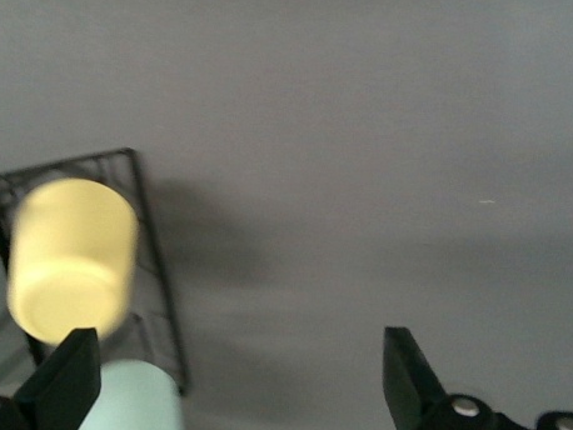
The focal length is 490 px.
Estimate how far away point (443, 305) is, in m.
0.41
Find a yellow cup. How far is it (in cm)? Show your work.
Position in the image: (75, 229)
Endpoints: (10, 255), (133, 268)
Apparent span = sqrt((133 - 10)^2 + (268 - 255)^2) = 124 px
Real span ≈ 6.7 cm
Distance from the camera = focal length * real span / apparent span = 490 * 6.7 / 124 = 26.5 cm
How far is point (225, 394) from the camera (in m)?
0.44
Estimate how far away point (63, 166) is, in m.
0.40
